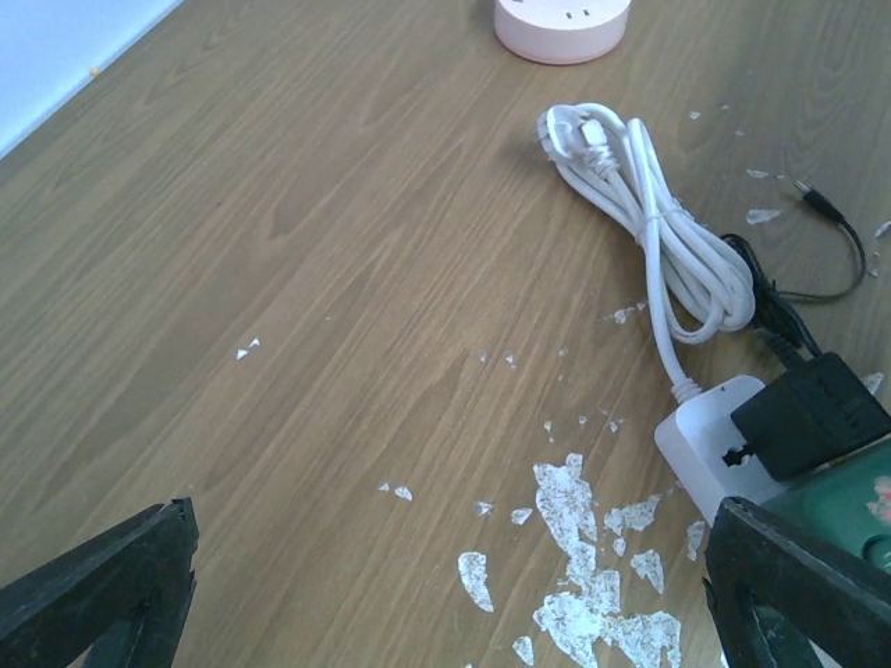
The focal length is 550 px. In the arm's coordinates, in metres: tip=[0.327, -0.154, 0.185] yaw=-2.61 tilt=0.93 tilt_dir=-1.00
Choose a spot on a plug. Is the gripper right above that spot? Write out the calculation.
Plug: at (815, 416)
Where the gripper would land: (471, 591)
Error right in the picture ~ 0.129 m
Error up in the picture ~ 0.052 m
Picture right, in the arm's axes = (cos(yaw), sin(yaw)) = (cos(-2.61), sin(-2.61)) = (-0.862, -0.507)
Picture up, in the arm's axes = (-sin(yaw), cos(yaw)) = (0.507, -0.862)
Move = error right * picture right + error up * picture up = 0.129 * (-0.862, -0.507) + 0.052 * (0.507, -0.862) = (-0.085, -0.110) m
New position = tip + move = (0.327, -0.154) + (-0.085, -0.110) = (0.242, -0.264) m
Length of the move = sqrt((-0.085)**2 + (-0.110)**2) = 0.139 m
Lined up (within 0.02 m)? 0.139 >= 0.02, so no
